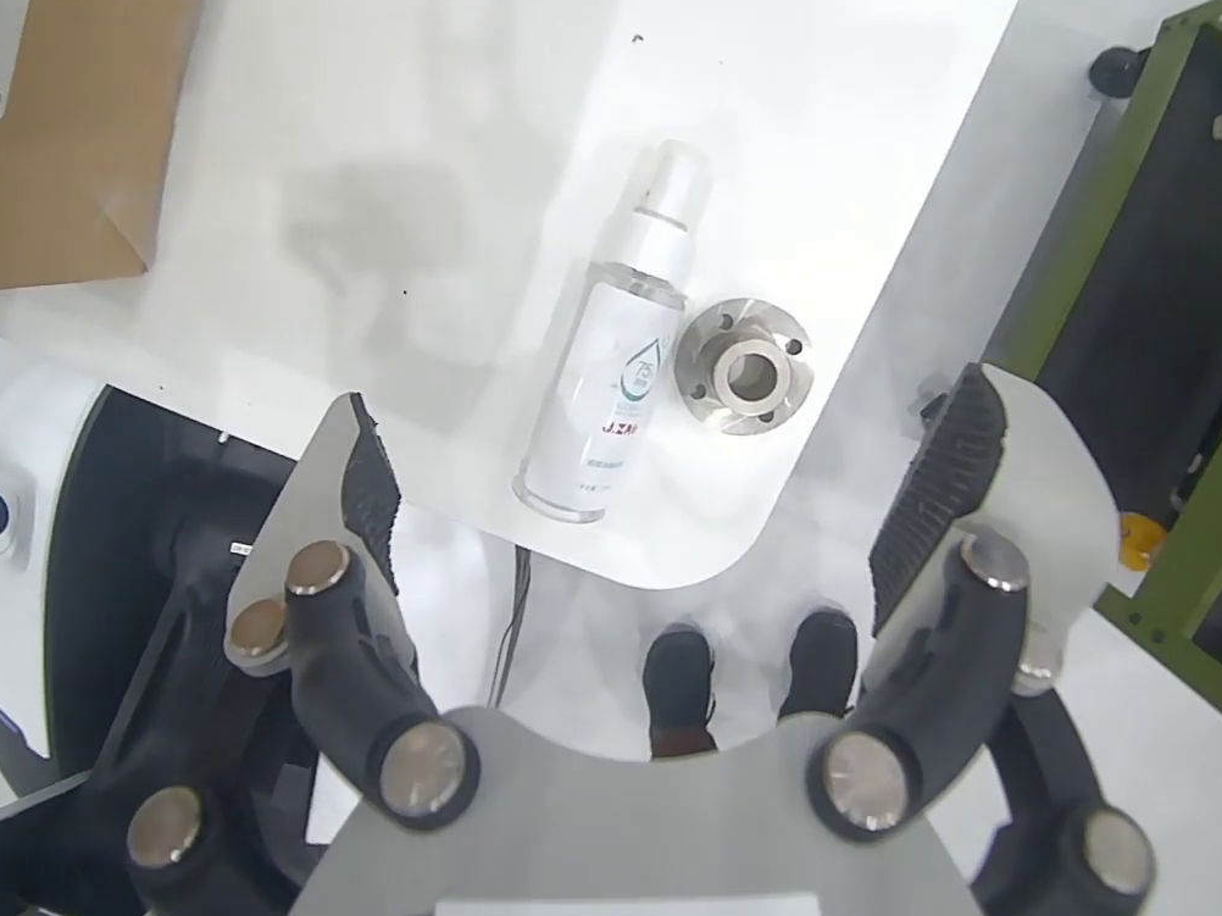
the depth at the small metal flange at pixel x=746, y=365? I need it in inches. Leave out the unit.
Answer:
9.0
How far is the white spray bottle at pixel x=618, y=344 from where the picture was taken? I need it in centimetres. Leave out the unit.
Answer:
21.2
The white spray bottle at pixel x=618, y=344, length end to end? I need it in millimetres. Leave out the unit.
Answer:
156
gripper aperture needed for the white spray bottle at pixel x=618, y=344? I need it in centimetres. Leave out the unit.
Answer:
4.1
